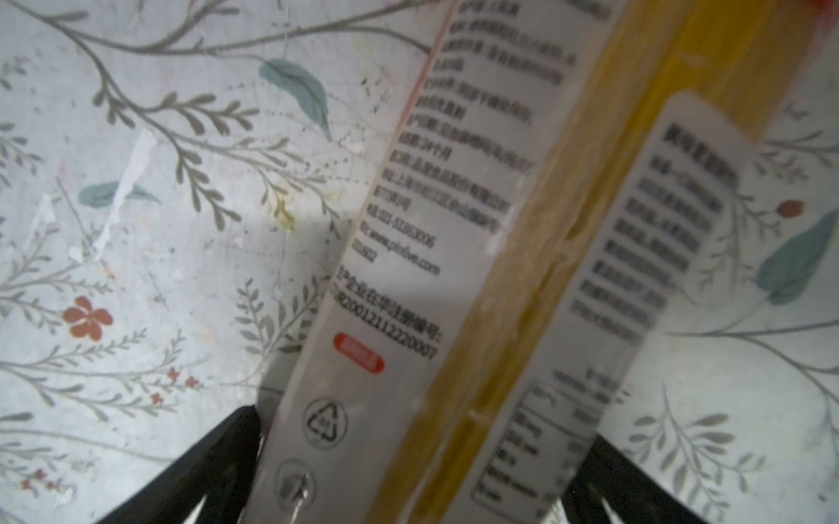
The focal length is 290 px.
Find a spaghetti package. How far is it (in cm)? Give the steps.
Position in the image: (587, 117)
Endpoints: (372, 188), (656, 319)
Size in the image = sqrt((656 - 372)^2 + (319 - 188)^2) = 313 px
Actual size ≈ 7.2 cm
Depth = focal length * actual size / size in the image = 290 * 7.2 / 313 = 6.7 cm
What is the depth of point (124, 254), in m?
0.092
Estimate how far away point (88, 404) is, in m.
0.097
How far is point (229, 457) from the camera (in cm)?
7.5
